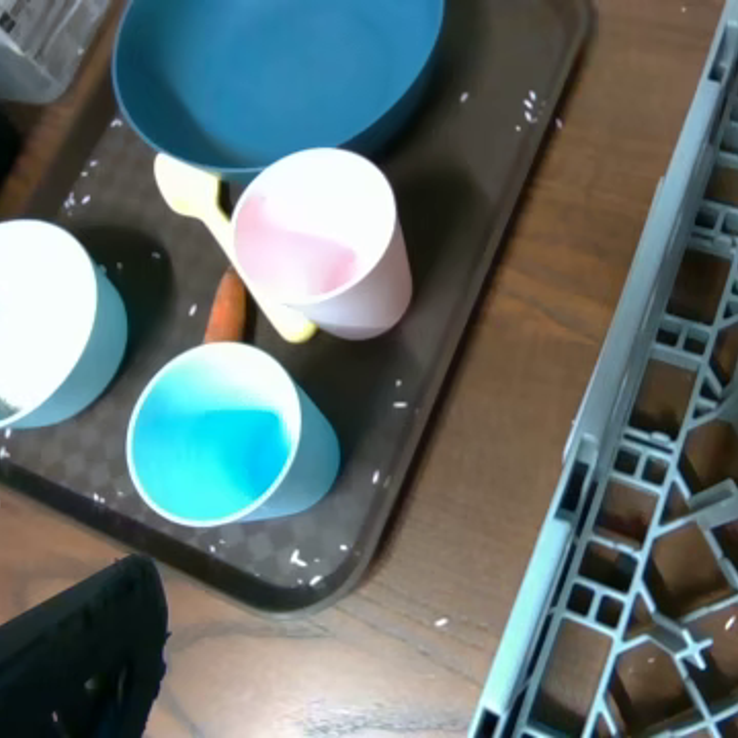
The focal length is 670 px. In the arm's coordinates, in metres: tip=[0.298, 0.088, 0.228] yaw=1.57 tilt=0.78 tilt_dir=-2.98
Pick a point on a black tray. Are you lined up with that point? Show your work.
Black tray: pixel (456, 165)
Going straight down, the gripper lands at: (525, 603)
Gap right in the image ~ -0.041 m
Gap up in the image ~ 0.241 m
Image right, in the arm's axes = (cos(yaw), sin(yaw)) = (cos(1.57), sin(1.57)) = (0.001, 1.000)
Image up, in the arm's axes = (-sin(yaw), cos(yaw)) = (-1.000, 0.001)
Move = gap right * image right + gap up * image up = -0.041 * (0.001, 1.000) + 0.241 * (-1.000, 0.001) = (-0.241, -0.041) m
Target = tip + move = (0.298, 0.088) + (-0.241, -0.041) = (0.057, 0.047) m
Length of the move = sqrt((-0.241)**2 + (-0.041)**2) = 0.244 m
Lined up (within 0.02 m)? 0.244 >= 0.02, so no
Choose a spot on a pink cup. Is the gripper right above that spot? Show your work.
Pink cup: pixel (318, 236)
Going straight down, the gripper lands at: (525, 603)
Gap right in the image ~ -0.105 m
Gap up in the image ~ 0.176 m
Image right, in the arm's axes = (cos(yaw), sin(yaw)) = (cos(1.57), sin(1.57)) = (0.001, 1.000)
Image up, in the arm's axes = (-sin(yaw), cos(yaw)) = (-1.000, 0.001)
Move = gap right * image right + gap up * image up = -0.105 * (0.001, 1.000) + 0.176 * (-1.000, 0.001) = (-0.176, -0.105) m
Target = tip + move = (0.298, 0.088) + (-0.176, -0.105) = (0.122, -0.017) m
Length of the move = sqrt((-0.176)**2 + (-0.105)**2) = 0.205 m
Lined up (within 0.02 m)? 0.205 >= 0.02, so no
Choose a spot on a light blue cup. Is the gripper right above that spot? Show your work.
Light blue cup: pixel (19, 269)
Going straight down, the gripper lands at: (525, 603)
Gap right in the image ~ -0.296 m
Gap up in the image ~ 0.181 m
Image right, in the arm's axes = (cos(yaw), sin(yaw)) = (cos(1.57), sin(1.57)) = (0.001, 1.000)
Image up, in the arm's axes = (-sin(yaw), cos(yaw)) = (-1.000, 0.001)
Move = gap right * image right + gap up * image up = -0.296 * (0.001, 1.000) + 0.181 * (-1.000, 0.001) = (-0.181, -0.296) m
Target = tip + move = (0.298, 0.088) + (-0.181, -0.296) = (0.117, -0.208) m
Length of the move = sqrt((-0.181)**2 + (-0.296)**2) = 0.347 m
Lined up (within 0.02 m)? 0.347 >= 0.02, so no
